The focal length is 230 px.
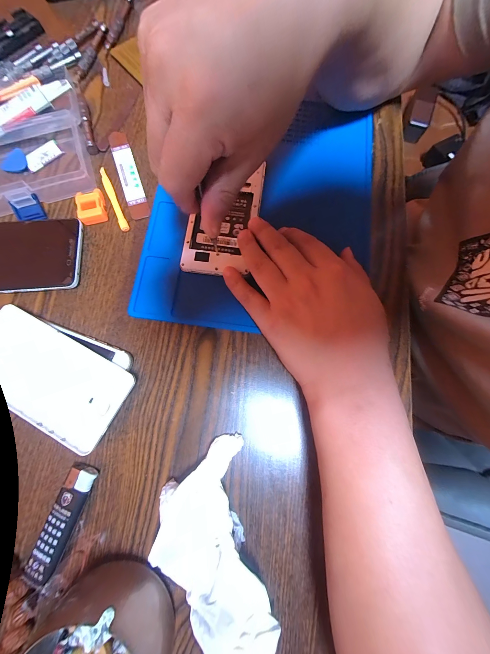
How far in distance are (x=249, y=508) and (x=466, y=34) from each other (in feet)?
1.454

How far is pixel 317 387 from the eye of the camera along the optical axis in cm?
17.4

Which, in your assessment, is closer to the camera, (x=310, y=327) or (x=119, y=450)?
(x=310, y=327)

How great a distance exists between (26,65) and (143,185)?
23.2 centimetres

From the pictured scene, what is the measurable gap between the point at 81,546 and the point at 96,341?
16.3 centimetres

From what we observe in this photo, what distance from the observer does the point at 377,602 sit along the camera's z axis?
0.126 m

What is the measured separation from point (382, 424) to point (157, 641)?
20.2 cm

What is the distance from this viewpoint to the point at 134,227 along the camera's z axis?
0.808ft

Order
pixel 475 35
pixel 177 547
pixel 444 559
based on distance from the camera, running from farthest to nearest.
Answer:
pixel 475 35 → pixel 177 547 → pixel 444 559

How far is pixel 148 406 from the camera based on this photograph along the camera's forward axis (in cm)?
20.9

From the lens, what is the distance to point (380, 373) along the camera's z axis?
165mm

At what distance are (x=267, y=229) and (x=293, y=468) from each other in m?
0.211

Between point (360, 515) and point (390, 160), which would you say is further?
point (390, 160)

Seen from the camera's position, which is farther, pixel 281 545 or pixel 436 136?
pixel 436 136

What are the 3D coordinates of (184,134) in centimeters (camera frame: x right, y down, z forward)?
(-3.1, -9.7, 11.7)

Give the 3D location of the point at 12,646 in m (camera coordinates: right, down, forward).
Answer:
(-0.163, 0.224, 0.163)

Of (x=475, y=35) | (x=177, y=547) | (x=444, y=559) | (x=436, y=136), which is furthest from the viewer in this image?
(x=436, y=136)

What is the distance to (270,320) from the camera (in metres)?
0.190

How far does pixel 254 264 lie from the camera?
199 millimetres

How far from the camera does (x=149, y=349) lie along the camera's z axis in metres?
0.219

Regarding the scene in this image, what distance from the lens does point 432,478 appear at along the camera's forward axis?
0.385m

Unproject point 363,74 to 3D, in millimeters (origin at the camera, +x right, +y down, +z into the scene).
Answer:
(104, -222, 204)

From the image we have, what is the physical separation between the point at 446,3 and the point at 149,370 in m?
0.405
